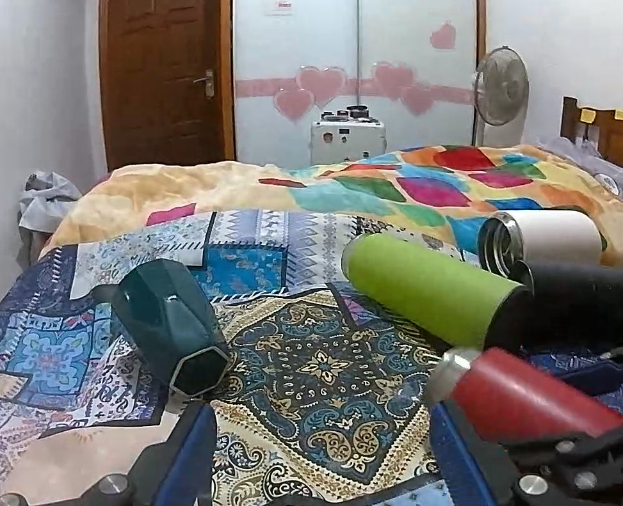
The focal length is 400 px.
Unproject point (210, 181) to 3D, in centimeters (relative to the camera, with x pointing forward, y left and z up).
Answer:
(86.6, 22.6, 16.6)

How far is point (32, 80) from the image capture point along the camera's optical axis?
1.479 meters

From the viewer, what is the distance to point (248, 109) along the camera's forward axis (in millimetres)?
2029

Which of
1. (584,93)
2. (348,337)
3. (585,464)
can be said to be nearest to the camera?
(585,464)

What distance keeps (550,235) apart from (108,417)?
16.33 inches

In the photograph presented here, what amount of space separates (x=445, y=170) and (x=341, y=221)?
1.861ft

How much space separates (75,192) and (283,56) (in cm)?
125.8

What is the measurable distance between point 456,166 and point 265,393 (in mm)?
1075

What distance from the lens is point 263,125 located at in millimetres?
2076

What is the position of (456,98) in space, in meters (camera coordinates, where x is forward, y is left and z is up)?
(2.153, -0.857, 0.959)

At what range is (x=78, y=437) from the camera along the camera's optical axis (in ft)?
0.634

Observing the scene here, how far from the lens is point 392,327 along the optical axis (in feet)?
1.007

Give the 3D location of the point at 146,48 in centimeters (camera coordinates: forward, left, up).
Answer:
(227.4, 112.2, 143.1)

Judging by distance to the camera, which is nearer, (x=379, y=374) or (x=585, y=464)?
(x=585, y=464)

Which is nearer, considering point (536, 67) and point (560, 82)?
point (560, 82)

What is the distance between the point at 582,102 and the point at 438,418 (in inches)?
75.15

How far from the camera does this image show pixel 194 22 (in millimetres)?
2265

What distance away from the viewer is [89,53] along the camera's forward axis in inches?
85.57

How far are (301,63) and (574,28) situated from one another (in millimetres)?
1418

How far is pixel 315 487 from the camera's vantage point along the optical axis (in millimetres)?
172

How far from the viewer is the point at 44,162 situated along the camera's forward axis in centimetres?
167.1

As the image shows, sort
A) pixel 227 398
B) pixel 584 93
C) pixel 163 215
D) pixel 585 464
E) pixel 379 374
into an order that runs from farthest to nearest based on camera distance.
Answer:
pixel 584 93 → pixel 163 215 → pixel 379 374 → pixel 227 398 → pixel 585 464

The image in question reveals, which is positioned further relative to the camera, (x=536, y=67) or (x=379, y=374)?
(x=536, y=67)
